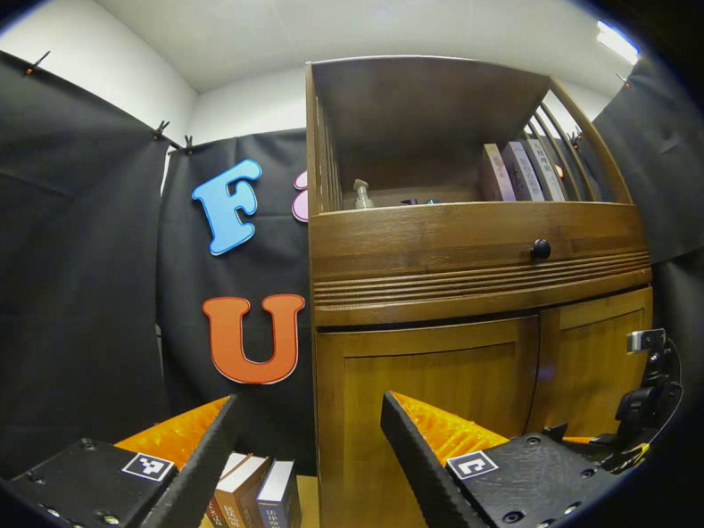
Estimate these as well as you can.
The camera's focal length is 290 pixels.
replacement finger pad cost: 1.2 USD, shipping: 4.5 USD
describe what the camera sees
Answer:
A wooden cabinet with books and a small bottle on its open shelf stands by black sheeting with colourful letters, with more books low down between the orange-lined gripper fingers.
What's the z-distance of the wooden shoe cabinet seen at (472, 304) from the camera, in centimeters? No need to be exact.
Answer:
28
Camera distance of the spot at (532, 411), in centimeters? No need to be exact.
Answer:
27
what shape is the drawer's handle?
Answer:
It's a round knob.
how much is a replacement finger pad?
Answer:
A replacement finger pad costs 1.2 USD.
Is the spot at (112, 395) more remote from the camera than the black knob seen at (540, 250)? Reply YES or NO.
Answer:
YES.
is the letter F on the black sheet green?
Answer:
No, it's blue.
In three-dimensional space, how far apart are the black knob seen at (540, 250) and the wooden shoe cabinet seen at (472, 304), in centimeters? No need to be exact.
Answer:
12
